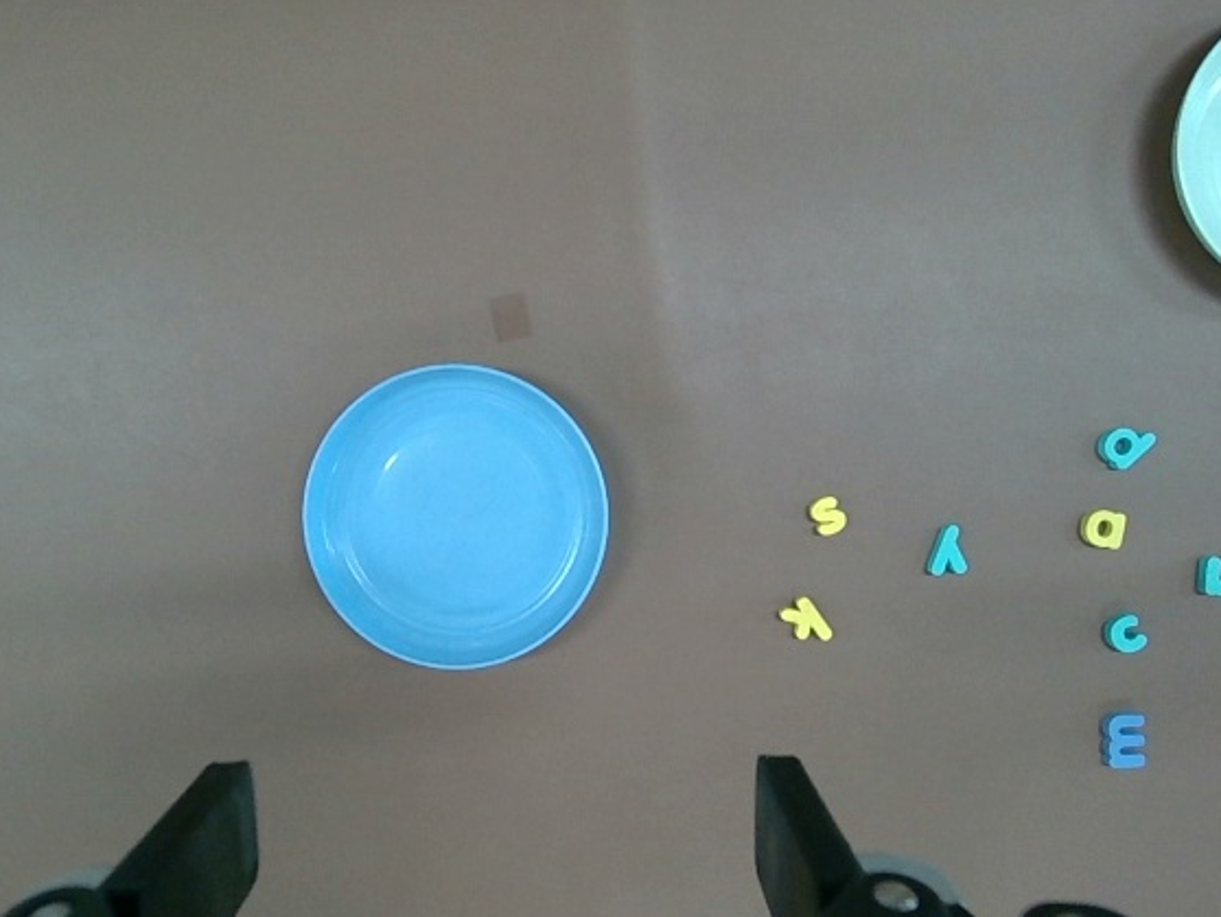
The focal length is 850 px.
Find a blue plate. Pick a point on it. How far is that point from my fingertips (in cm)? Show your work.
Where the fingertips would meet: pixel (509, 774), depth ~ 16.4 cm
Blue plate: pixel (458, 517), depth ~ 56.8 cm
Forward = object depth - fingertip depth = 56.8 - 16.4 = 40.4 cm
Right of the fingertips ~ -5.9 cm
Down from the fingertips ~ -2.0 cm
Distance = sqrt(forward**2 + right**2 + down**2) = sqrt(40.4**2 + (-5.9)**2 + (-2.0)**2) = 40.9 cm
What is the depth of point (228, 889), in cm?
13.9
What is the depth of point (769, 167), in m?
0.56
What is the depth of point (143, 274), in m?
0.57
